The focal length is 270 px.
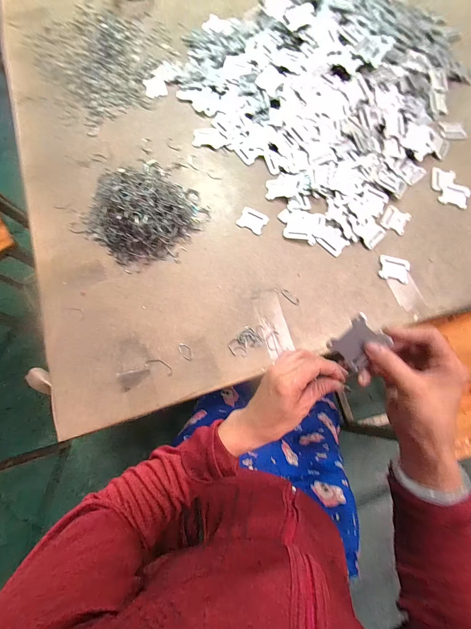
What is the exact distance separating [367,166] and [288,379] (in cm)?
49.5

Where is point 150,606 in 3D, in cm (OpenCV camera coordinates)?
(-5.8, 19.8, 18.1)

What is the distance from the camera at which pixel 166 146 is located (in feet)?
1.902

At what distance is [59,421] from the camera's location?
43.3 cm

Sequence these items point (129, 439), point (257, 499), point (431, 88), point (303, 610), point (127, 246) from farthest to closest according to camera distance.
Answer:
point (129, 439)
point (431, 88)
point (127, 246)
point (257, 499)
point (303, 610)

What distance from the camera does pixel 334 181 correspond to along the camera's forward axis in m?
0.531

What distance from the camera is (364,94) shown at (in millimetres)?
539

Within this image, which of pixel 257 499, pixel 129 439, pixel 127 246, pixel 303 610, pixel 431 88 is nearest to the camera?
pixel 303 610

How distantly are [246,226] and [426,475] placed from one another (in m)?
0.455

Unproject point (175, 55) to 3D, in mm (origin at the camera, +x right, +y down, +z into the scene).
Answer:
(-147, -633, 653)

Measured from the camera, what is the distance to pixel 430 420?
0.240 m

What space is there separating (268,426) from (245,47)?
0.775 m

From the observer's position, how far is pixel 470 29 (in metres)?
0.648

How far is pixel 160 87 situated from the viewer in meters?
0.627

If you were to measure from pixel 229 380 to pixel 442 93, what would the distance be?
771mm

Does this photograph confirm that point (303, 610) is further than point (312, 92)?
No

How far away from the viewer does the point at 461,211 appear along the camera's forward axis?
1.716 feet

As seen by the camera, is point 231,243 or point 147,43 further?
point 147,43

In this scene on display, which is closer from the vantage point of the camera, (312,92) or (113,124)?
(312,92)

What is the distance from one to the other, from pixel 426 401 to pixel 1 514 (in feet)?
4.967

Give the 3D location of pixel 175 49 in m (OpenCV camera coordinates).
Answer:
(-0.148, -0.658, 0.662)

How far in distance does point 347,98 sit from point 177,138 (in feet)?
1.186

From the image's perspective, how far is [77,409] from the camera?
43.7 cm
